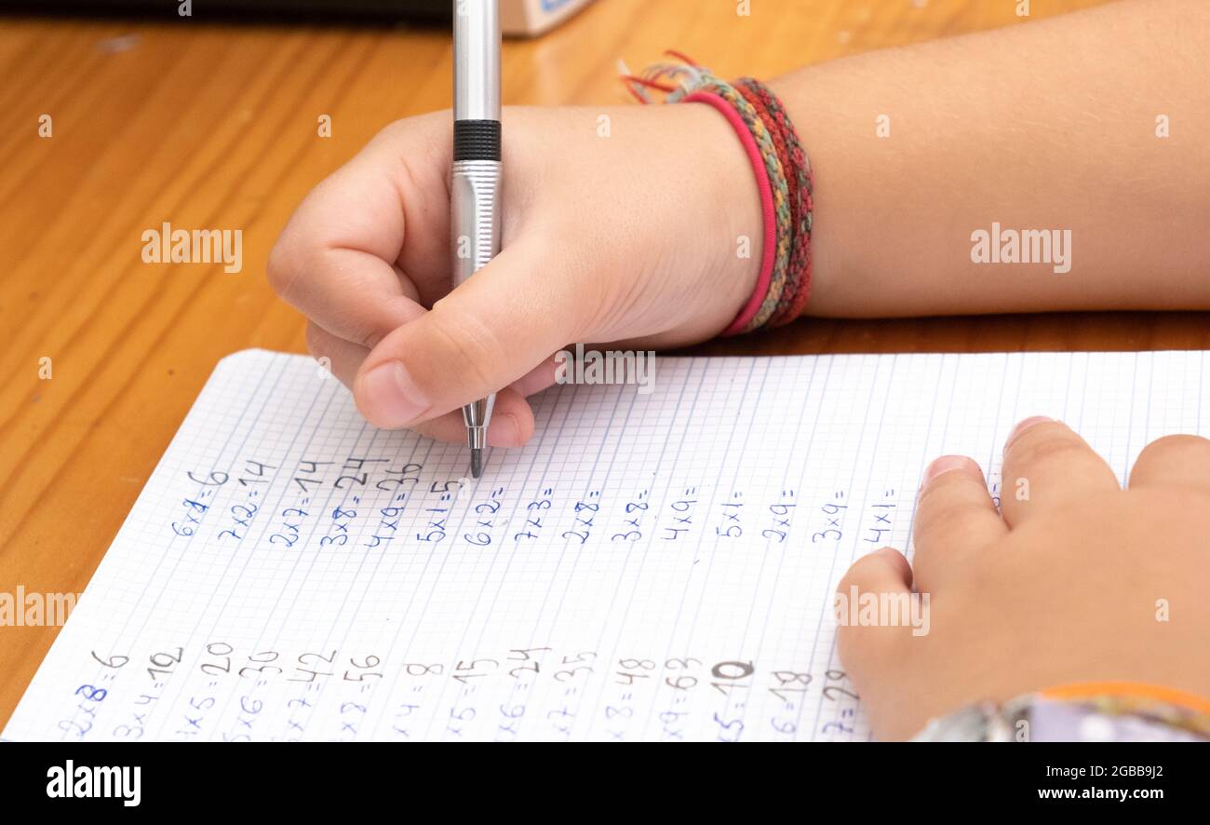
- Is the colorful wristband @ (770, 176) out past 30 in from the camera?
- No.
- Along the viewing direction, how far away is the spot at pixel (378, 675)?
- Roughly 32.3 cm.
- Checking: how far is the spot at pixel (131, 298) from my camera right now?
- Roughly 41.4 cm.
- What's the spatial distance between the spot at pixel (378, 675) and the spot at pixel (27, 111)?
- Roughly 20.9 cm.
